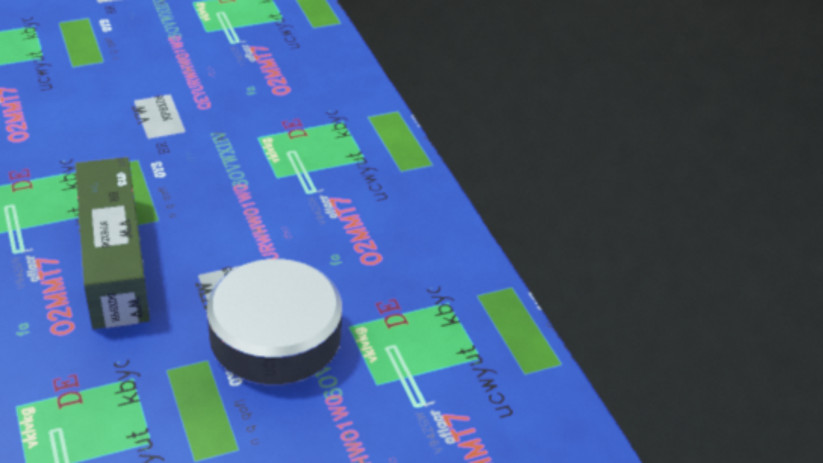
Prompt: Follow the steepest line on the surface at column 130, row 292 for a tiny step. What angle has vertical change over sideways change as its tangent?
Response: around 90°

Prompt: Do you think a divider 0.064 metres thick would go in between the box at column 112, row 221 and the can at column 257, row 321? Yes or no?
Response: no

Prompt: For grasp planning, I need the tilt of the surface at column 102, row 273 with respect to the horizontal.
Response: around 1°

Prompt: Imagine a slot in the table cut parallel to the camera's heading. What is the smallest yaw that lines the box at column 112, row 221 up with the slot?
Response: around 18°

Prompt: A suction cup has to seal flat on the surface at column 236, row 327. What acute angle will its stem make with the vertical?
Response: around 1°

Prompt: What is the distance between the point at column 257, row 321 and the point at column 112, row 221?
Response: around 0.130 metres

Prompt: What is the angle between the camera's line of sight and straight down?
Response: around 48°

